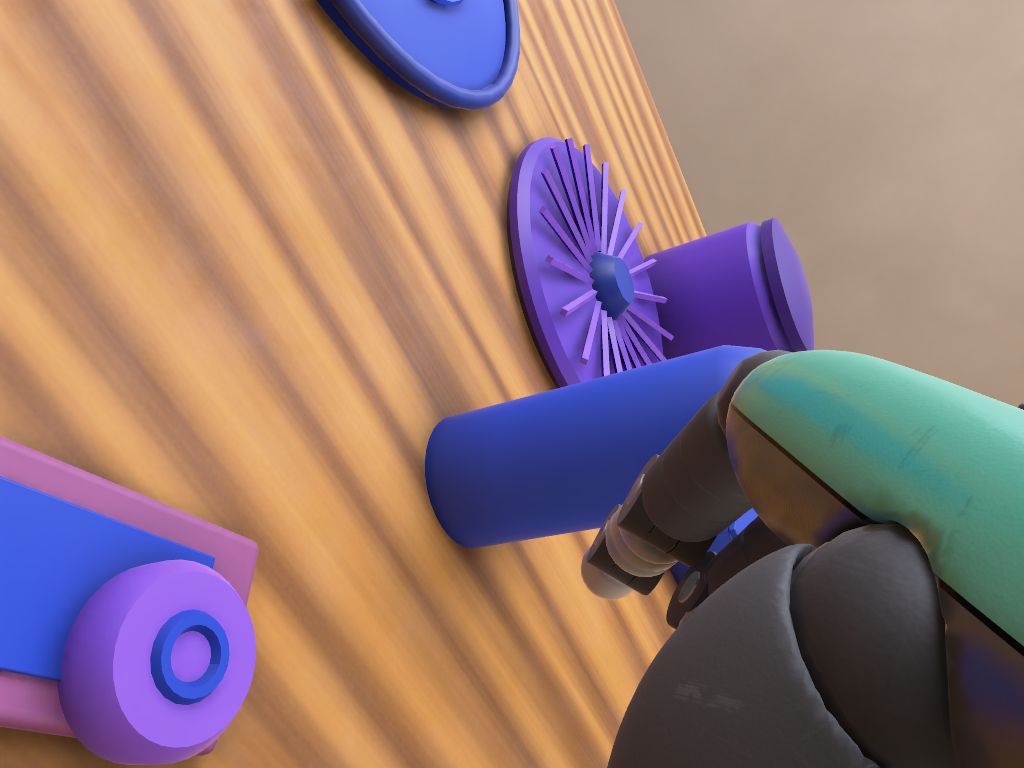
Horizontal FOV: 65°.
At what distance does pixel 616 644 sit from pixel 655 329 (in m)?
0.272

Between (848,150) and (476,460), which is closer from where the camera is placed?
(476,460)

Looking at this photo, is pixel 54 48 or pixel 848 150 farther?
pixel 848 150

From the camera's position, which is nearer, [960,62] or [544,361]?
[544,361]

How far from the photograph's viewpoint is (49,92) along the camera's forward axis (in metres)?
0.263

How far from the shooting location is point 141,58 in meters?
0.299

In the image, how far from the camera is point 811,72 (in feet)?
4.815

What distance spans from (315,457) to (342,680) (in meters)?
0.088

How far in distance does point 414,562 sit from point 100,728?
6.75 inches

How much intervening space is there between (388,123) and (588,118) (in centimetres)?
34.0

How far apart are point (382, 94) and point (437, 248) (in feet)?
0.289

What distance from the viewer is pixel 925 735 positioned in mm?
81

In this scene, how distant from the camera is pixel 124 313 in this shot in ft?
0.877

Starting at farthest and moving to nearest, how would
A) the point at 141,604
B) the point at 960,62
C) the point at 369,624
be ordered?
1. the point at 960,62
2. the point at 369,624
3. the point at 141,604

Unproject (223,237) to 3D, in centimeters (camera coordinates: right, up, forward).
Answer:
(-11.3, 5.7, 31.3)

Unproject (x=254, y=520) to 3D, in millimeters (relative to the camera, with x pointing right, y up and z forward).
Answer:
(-95, -50, 294)

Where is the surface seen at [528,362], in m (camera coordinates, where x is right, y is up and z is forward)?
(0.011, 0.014, 0.513)

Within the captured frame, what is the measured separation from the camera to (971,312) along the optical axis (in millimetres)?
1626

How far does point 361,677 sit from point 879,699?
0.893 feet

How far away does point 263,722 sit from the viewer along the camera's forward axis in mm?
277

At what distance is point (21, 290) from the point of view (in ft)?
0.784

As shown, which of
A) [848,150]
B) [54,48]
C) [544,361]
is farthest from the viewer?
[848,150]

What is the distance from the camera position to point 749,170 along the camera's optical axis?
1598mm
